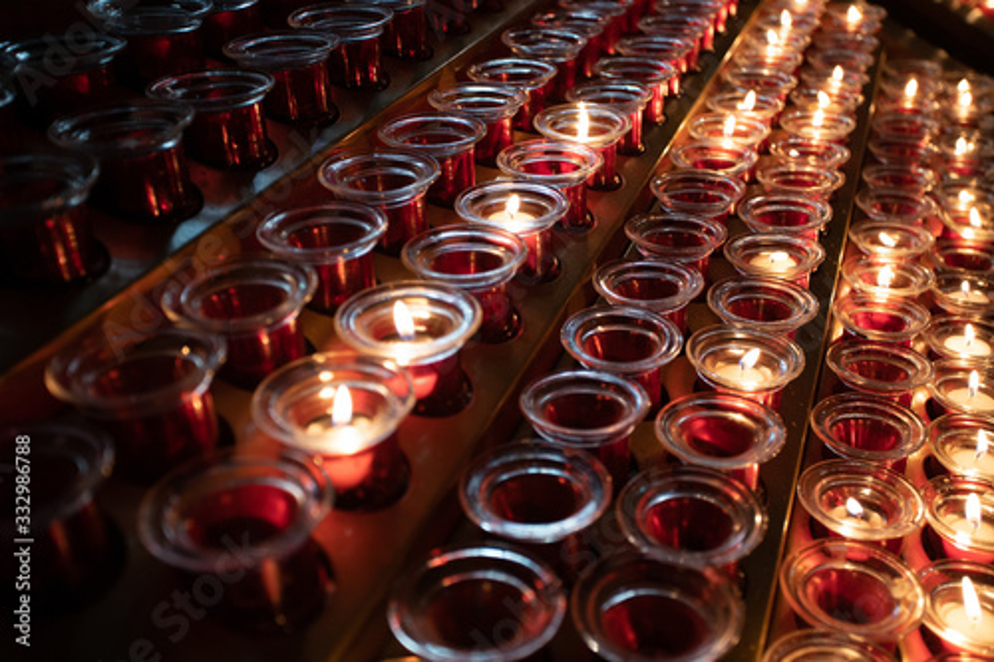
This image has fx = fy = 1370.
Question: which one is more distant the spot at (144, 156) or the clear glass candle holder at (253, 529)
Answer: spot at (144, 156)

Question: What's the camera depth reading for the spot at (537, 472), in metres? Just the number.
Answer: 0.532

Question: How far is the clear glass candle holder at (253, 529) located from the spot at (144, 156), in metres? Just the number.
Answer: 0.175

Question: Camera-to-spot at (525, 468) range, in metres? Just the number.
Answer: 0.533

Question: Could you estimate how far the spot at (160, 239) is from the camera, in metres? Just the number.
Answer: 0.568

